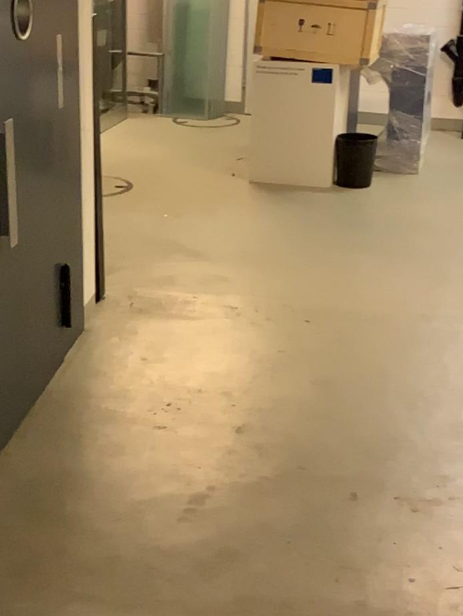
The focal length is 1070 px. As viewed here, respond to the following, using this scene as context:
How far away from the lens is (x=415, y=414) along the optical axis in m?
4.33

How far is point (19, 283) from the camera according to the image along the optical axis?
13.4 feet

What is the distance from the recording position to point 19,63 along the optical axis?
387 cm

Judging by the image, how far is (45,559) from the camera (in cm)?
327

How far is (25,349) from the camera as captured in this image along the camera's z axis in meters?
4.22

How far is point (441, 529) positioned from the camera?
3.52 metres

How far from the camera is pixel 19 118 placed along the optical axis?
394 cm

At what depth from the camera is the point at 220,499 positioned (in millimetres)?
3657

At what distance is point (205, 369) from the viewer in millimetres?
4635
